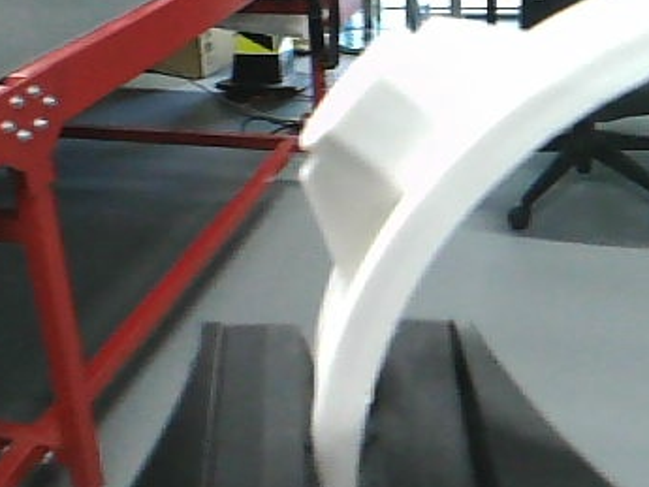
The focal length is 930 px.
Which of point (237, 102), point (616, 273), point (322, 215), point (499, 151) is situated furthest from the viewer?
point (237, 102)

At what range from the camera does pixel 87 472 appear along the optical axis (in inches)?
62.05

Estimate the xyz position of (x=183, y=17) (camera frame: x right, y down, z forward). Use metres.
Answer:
(-0.266, -0.424, 1.708)

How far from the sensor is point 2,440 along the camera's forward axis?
1594 mm

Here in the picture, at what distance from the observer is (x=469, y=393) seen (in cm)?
9.4

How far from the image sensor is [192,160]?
112.59 inches

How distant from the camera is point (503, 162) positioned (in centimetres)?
8.4

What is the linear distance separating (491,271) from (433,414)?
2.128m

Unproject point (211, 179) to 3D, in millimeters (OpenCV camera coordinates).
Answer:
(-332, -188, 2722)

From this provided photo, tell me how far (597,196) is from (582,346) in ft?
2.230

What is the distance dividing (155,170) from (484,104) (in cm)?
279.9

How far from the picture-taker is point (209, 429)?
9.0 cm

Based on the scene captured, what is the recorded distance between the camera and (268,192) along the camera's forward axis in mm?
2638

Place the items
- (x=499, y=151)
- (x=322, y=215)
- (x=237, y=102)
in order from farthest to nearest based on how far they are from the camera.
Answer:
(x=237, y=102) > (x=322, y=215) > (x=499, y=151)

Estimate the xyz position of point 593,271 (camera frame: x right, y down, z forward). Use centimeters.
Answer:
(61.9, 6.4, 215.3)

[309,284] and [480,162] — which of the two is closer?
[480,162]

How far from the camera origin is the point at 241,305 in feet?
7.011

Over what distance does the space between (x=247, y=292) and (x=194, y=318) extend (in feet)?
0.497

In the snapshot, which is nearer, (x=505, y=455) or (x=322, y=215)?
(x=505, y=455)

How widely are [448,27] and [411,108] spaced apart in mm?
18

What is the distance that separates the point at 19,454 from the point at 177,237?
935 millimetres

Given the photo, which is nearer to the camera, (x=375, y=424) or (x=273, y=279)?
(x=375, y=424)

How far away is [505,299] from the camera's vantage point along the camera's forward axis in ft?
6.829
